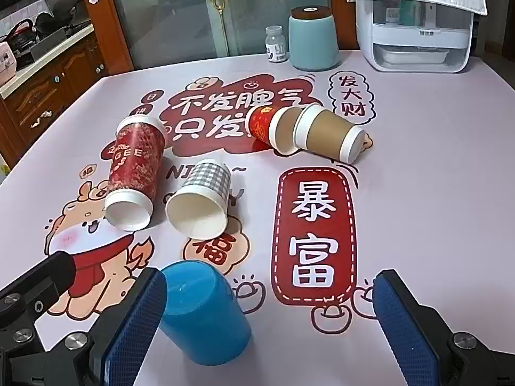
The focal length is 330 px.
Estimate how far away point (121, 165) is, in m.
0.404
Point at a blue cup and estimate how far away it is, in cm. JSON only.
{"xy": [202, 320], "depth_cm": 22.3}
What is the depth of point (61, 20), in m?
1.651
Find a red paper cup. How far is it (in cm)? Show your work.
Location: (271, 125)
Endpoints: (271, 146), (274, 106)
Apparent span = √((274 − 271)² + (146 − 106)²) = 40 px
True span ≈ 5.7 cm
Depth = focal length × true span / apparent span = 330 × 5.7 / 40 = 47.0 cm
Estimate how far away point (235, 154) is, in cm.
50.3
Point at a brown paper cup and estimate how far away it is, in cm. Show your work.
Location: (321, 132)
Endpoints: (319, 154), (339, 116)
Apparent span = √((339 − 319)² + (154 − 116)²) = 43 px
True span ≈ 6.0 cm
Depth = focal length × true span / apparent span = 330 × 6.0 / 43 = 46.0 cm
